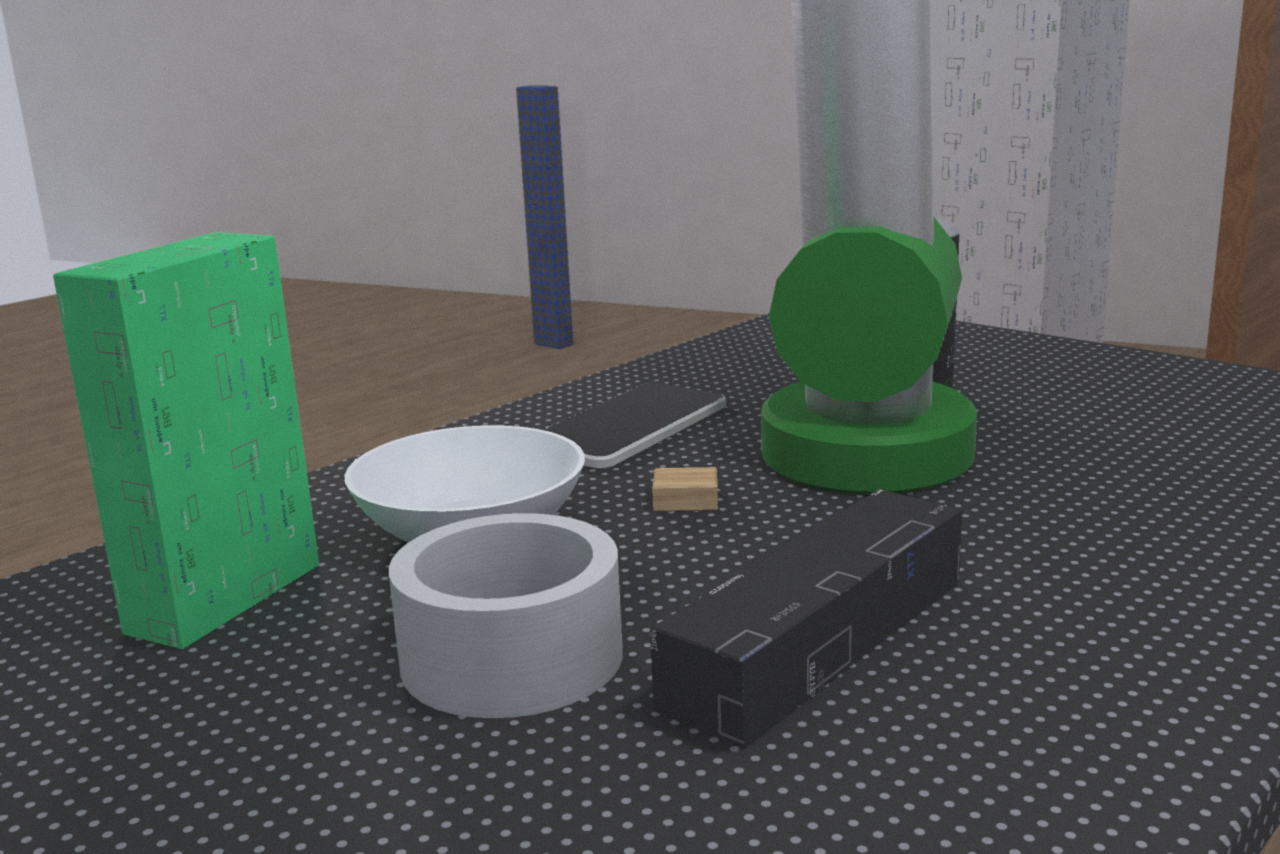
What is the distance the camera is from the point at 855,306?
695 mm

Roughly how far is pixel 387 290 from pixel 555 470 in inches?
166.84

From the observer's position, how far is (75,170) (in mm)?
5441

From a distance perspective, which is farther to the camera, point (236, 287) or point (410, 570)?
point (236, 287)

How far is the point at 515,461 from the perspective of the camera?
0.736 metres

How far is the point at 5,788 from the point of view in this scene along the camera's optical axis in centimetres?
48.6

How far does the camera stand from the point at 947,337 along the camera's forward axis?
2.715ft

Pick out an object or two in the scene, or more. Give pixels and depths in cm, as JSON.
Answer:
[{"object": "phone", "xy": [636, 421], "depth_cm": 83.3}]

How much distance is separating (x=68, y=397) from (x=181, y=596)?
134.68 inches

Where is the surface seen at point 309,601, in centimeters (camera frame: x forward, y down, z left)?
(62.4, 8.4, 16.0)

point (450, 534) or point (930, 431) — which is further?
point (930, 431)

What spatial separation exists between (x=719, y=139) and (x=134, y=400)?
3725 mm

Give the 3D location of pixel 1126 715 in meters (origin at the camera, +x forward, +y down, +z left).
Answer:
(0.501, 0.112, -0.189)

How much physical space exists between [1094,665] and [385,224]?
4.509 metres

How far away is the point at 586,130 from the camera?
14.191 feet

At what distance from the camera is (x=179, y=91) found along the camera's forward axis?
5.054 meters

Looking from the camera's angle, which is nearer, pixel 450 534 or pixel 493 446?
pixel 450 534

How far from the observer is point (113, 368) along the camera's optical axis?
544mm
